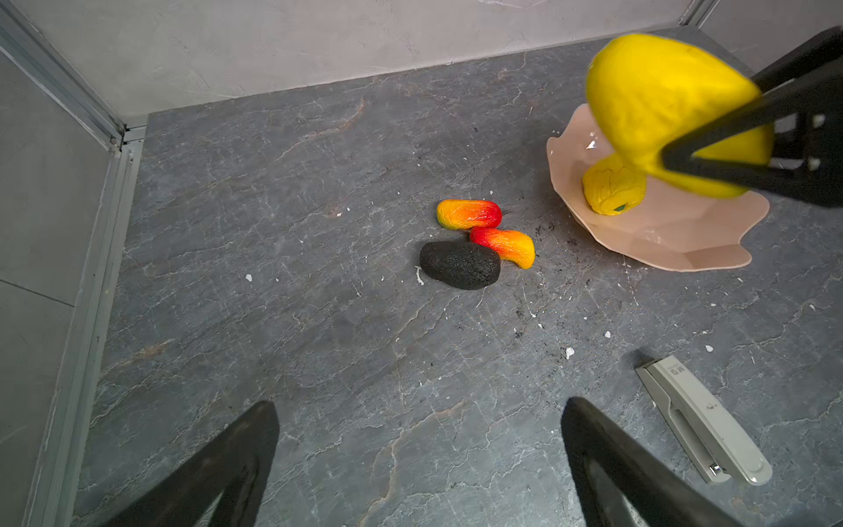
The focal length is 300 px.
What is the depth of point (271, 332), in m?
0.33
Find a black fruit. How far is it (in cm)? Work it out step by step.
Pixel: (463, 264)
Opposite edges: (420, 265), (500, 265)
Size in pixels = 500 - 420 = 80 px
Physical size ≈ 9.0 cm
Depth = focal length * physical size / size in pixels = 300 * 9.0 / 80 = 33.8 cm
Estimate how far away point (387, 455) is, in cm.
27.9
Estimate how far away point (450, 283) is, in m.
0.34
